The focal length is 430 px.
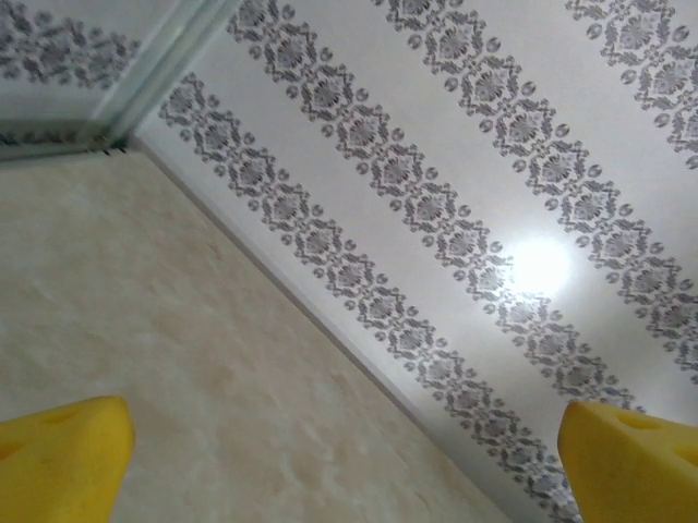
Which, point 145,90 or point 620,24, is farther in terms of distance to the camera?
point 145,90

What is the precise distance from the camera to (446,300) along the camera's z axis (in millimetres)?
546

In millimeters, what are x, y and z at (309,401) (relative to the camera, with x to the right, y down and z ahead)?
(-33, 140, 439)

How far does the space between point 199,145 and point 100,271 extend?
0.242 meters

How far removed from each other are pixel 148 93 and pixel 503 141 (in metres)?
0.411

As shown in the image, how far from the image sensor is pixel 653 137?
0.451 meters

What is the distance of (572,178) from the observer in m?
0.476

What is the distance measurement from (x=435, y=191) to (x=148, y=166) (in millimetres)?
340

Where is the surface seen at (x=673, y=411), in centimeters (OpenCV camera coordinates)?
(42.7, 18.9, 54.7)

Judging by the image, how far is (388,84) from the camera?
1.559 ft

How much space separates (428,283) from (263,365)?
9.21 inches

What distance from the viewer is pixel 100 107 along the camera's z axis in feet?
1.588

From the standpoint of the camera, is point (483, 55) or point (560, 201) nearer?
point (483, 55)

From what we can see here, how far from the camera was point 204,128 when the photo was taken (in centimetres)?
52.2

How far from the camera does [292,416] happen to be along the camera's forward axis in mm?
405

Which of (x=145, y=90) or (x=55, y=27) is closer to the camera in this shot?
(x=55, y=27)

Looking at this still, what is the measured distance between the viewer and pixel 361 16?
1.502 ft

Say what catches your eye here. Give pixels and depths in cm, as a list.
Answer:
- wall (458, 196): 50.3 cm
